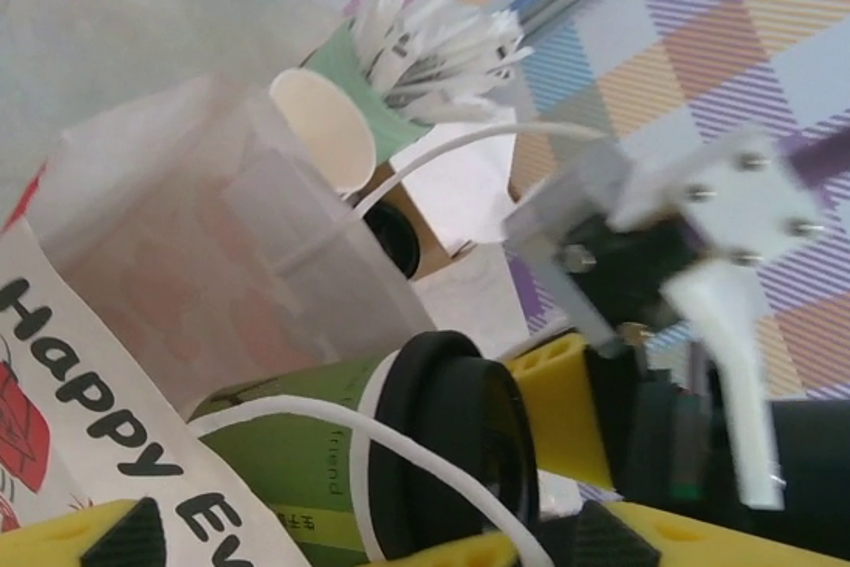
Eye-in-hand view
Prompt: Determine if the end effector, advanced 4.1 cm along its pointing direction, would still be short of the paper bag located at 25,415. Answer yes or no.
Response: yes

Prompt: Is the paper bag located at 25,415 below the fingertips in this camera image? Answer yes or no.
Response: No.

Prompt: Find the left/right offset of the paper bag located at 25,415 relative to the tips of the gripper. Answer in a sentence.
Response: My estimate is 9.5 cm left.

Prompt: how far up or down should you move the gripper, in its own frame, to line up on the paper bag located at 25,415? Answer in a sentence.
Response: It's 3.0 cm down.

